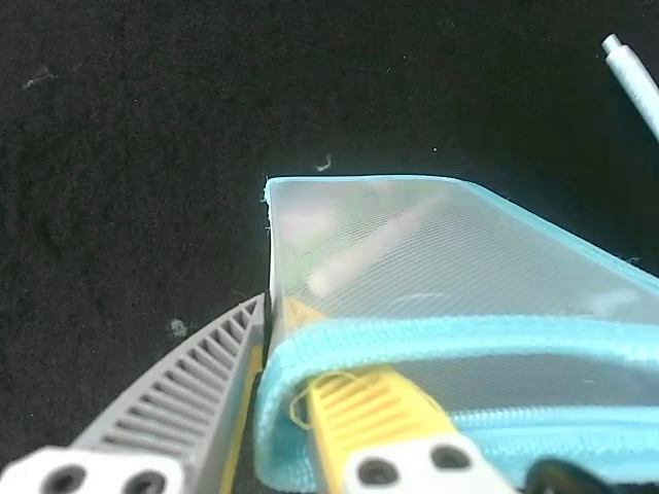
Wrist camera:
Tell me the distance between the camera and the point at column 186, row 101. [m] Answer: 0.291
Depth to the point at column 189, row 199, please. [m] Answer: 0.285
How much distance lies between the point at column 179, row 60 and the point at column 214, row 236, point to point in m? Answer: 0.113
Depth to the point at column 179, row 60, please. [m] Answer: 0.294
Checking: how far is the point at column 186, row 101 from the point at column 189, row 199 in m? Answer: 0.062
